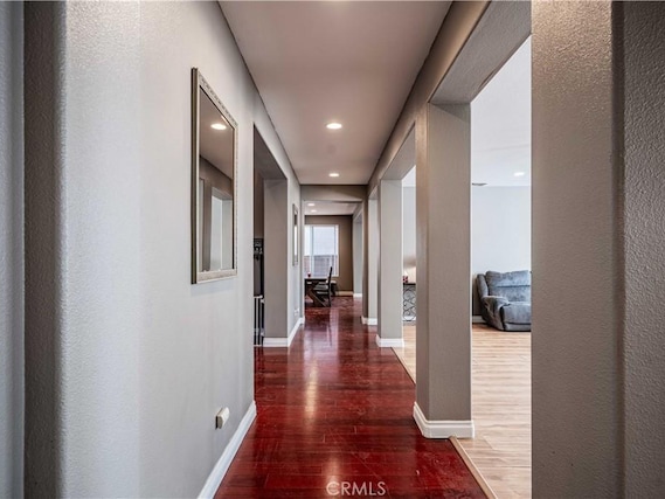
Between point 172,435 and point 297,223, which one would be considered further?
point 297,223

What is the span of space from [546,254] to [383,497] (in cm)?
154

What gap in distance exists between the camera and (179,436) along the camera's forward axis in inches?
64.6

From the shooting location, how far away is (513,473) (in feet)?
7.50

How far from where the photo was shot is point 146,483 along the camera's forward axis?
1338 millimetres

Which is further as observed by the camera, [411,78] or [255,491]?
[411,78]

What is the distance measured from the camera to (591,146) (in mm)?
977

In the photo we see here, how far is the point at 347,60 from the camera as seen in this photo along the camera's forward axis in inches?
108

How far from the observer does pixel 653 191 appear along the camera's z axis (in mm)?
888

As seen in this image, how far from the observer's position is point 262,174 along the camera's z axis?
209 inches

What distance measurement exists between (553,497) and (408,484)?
3.85ft

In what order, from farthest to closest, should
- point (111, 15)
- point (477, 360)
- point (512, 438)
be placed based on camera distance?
point (477, 360) → point (512, 438) → point (111, 15)

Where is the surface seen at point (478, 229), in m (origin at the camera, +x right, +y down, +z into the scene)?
(2.81, -0.38, 7.95)

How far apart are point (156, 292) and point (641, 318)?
1.38m

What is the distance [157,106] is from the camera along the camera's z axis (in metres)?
1.44

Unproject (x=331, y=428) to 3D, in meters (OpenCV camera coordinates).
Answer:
(-0.01, 1.25, 2.90)

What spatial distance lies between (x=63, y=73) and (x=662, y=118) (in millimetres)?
1294

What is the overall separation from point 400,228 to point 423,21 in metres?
3.52

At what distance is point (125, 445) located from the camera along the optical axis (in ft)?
3.87

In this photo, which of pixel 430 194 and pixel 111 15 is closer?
pixel 111 15

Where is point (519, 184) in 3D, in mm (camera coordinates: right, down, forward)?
(3484, -1221, 7704)

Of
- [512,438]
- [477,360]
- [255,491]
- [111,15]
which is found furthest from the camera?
[477,360]

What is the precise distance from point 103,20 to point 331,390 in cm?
330
